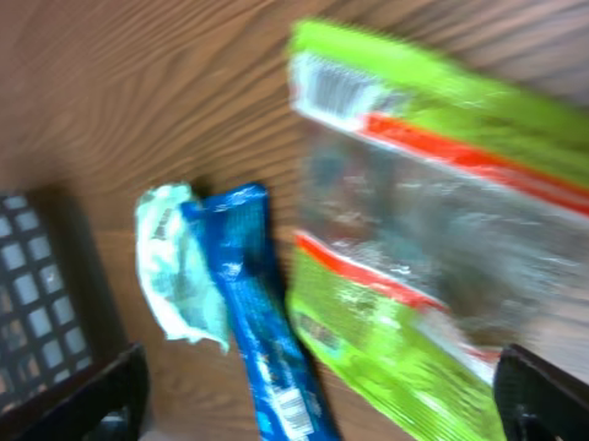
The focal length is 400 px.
1. distance from camera to the spot at (41, 70)? Roughly is fine.
approximately 396 mm
2. Is distance camera to the spot at (64, 178) smaller than 300 mm?
nope
3. Tell me which of the spot at (192, 222) and the spot at (65, 321) sits nearer to the lens.
the spot at (192, 222)
4. From where the camera stands, is the spot at (285, 306) or the spot at (43, 140) closer?
the spot at (285, 306)
5. Give the depth of the spot at (39, 277) relative to the camera. Roughly is fine.
approximately 405 mm
6. Give an estimate of the distance between the spot at (65, 321) and the spot at (192, 222). Roughly is fine.
approximately 260 mm
